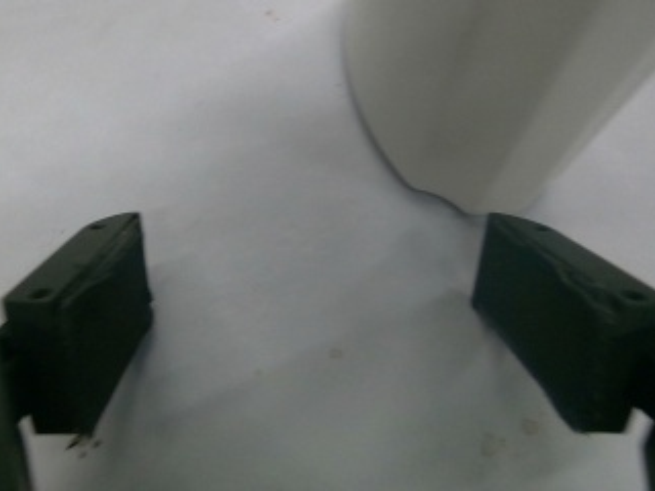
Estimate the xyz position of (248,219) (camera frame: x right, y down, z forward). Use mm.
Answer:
(-21, -7, 117)

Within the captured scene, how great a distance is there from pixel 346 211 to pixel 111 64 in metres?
0.089

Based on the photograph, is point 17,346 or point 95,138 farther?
point 95,138

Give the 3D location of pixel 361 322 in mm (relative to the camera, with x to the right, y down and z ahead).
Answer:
(8, 19, 109)

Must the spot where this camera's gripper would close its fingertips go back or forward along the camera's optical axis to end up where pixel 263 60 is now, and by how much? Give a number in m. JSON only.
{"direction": "forward", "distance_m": 0.028}

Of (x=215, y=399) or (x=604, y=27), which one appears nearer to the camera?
(x=604, y=27)

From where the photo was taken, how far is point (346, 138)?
0.428ft

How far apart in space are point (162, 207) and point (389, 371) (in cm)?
7.2

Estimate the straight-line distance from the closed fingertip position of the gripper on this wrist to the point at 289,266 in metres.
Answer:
0.009

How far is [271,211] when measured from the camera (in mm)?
118

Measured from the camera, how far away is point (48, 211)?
4.42 inches

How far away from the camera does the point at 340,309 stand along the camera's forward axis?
4.31 inches

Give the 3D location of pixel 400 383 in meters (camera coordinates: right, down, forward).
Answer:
(0.016, 0.032, 0.104)

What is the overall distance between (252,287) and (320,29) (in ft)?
0.301

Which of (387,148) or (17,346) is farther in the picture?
(387,148)

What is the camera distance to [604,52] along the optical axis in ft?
0.254

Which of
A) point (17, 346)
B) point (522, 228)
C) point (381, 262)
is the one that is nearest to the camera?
point (17, 346)

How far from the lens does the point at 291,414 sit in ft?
0.323

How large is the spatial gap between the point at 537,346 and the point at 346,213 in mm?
58

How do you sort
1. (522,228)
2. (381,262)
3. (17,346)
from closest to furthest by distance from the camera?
(17,346) < (522,228) < (381,262)

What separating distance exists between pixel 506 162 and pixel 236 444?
8.6 cm

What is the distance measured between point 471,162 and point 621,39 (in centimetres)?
3.6

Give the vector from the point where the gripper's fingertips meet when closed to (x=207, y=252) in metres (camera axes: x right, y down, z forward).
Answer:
(-0.030, 0.000, 0.000)

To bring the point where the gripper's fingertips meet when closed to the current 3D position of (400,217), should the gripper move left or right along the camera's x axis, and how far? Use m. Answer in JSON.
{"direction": "right", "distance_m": 0.020}

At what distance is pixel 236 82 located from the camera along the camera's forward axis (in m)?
0.135

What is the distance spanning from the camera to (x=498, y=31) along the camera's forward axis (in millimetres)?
80

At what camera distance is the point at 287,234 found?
116mm
